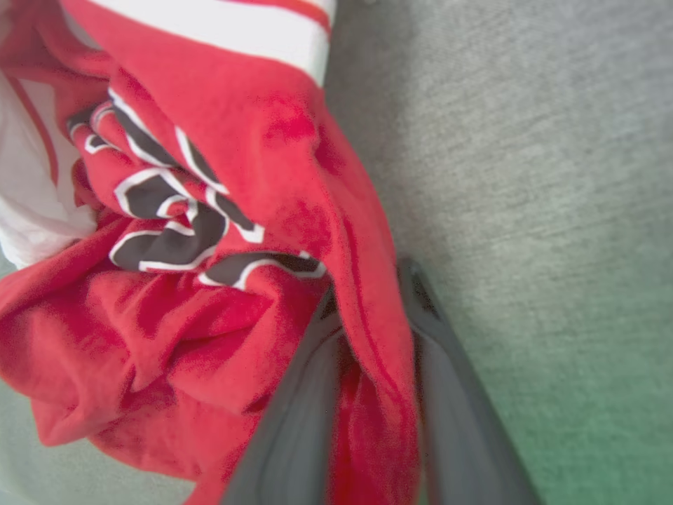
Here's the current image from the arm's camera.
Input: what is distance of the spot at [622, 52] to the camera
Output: 7.1 centimetres
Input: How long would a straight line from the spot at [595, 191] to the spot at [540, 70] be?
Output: 3.4 centimetres
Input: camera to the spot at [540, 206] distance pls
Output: 8.1 centimetres
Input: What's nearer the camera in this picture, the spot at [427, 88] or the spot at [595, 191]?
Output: the spot at [595, 191]
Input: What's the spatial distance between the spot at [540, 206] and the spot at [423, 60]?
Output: 5.4 centimetres
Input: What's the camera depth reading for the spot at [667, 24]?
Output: 6.5 centimetres
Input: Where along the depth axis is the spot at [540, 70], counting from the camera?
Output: 8.1 centimetres
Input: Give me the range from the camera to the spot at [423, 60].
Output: 9.7 centimetres
